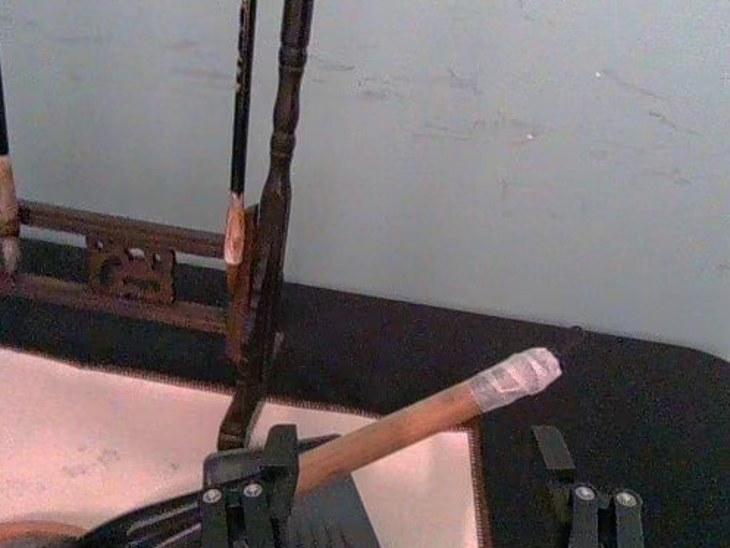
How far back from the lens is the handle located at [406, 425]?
Approx. 21.1 cm

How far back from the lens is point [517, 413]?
Approx. 38.1 cm

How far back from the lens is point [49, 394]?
Approx. 33.6 cm

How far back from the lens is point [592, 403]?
Approx. 40.0 cm

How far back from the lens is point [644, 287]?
Approx. 47.2 cm

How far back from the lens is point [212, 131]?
Approx. 45.0 cm

